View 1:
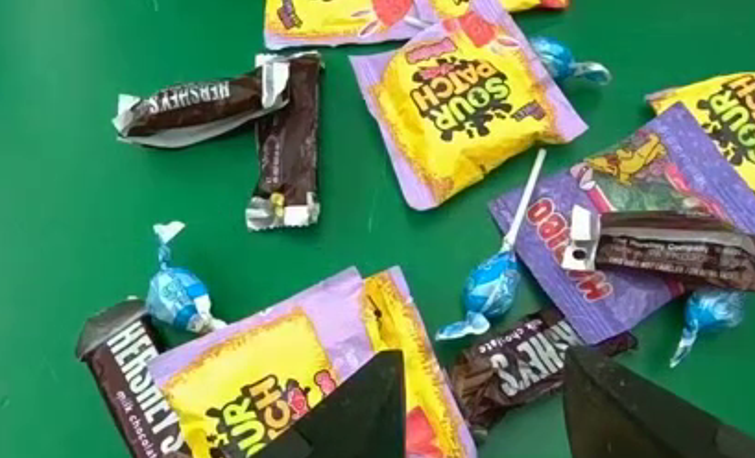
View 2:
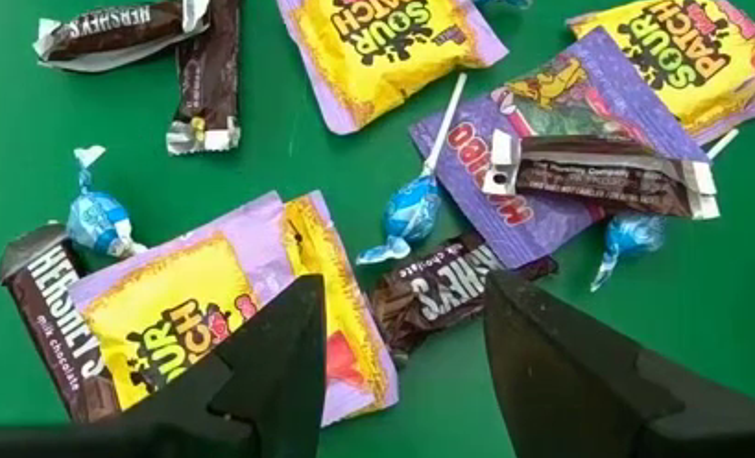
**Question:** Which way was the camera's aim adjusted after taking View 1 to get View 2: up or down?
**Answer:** down

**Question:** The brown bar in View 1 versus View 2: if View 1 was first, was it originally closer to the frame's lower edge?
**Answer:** yes

